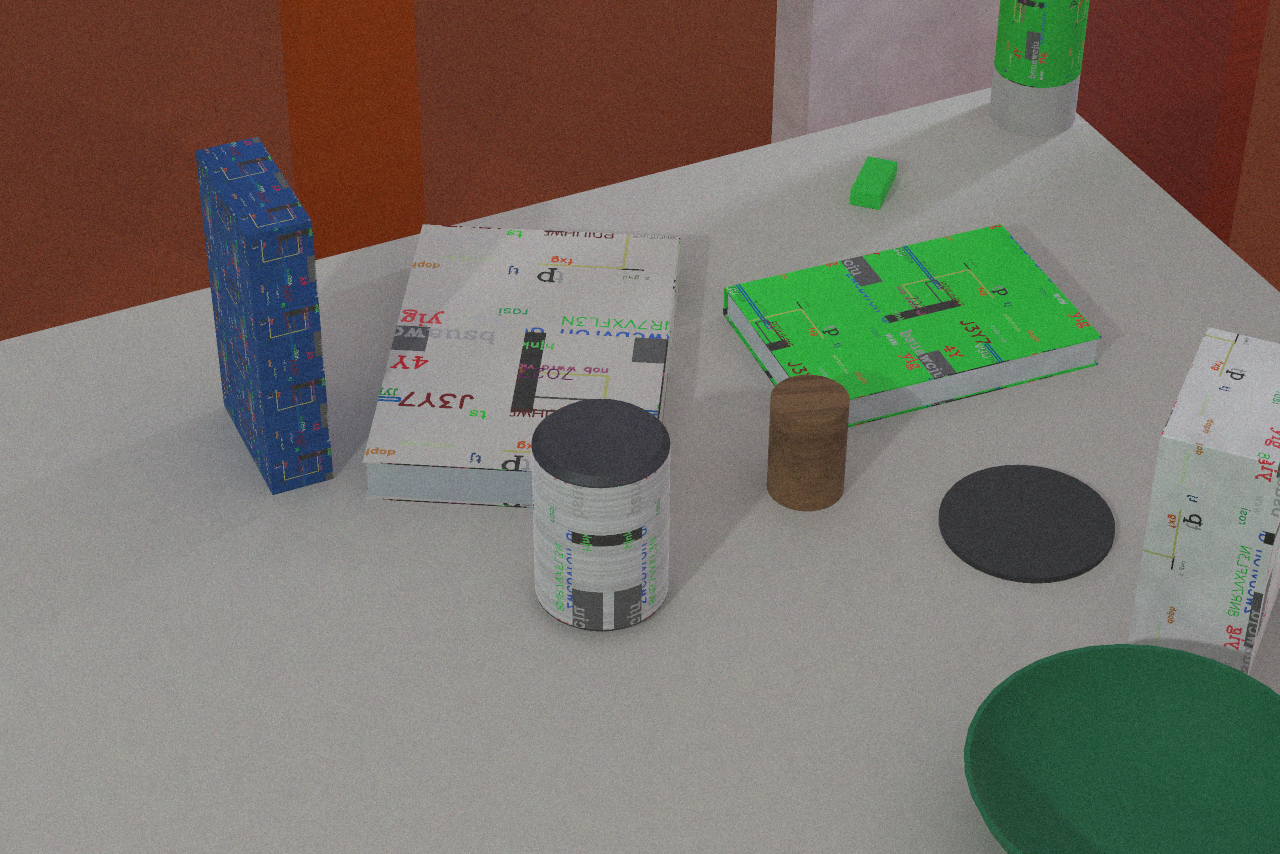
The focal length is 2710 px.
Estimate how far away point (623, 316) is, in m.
1.667
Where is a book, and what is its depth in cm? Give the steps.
Pixel: (915, 323)
Edge pixels: (758, 363), (1062, 293)
Size in pixels = sqrt((1062 - 758)^2 + (363 - 293)^2) = 312 px
Physical size: about 19.9 cm
Distance from the camera = focal length * physical size / size in pixels = 2710 * 19.9 / 312 = 172.8 cm
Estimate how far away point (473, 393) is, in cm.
160.6
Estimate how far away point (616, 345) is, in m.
1.644
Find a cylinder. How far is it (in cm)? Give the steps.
Pixel: (807, 442)
Edge pixels: (805, 510), (811, 375)
Size in pixels = sqrt((811 - 805)^2 + (510 - 375)^2) = 135 px
Physical size: about 7.8 cm
Distance from the camera = focal length * physical size / size in pixels = 2710 * 7.8 / 135 = 156.6 cm
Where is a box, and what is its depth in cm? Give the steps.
Pixel: (266, 313)
Edge pixels: (247, 139), (288, 490)
Size in pixels = sqrt((288 - 247)^2 + (490 - 139)^2) = 353 px
Physical size: about 20.5 cm
Distance from the camera = focal length * physical size / size in pixels = 2710 * 20.5 / 353 = 157.4 cm
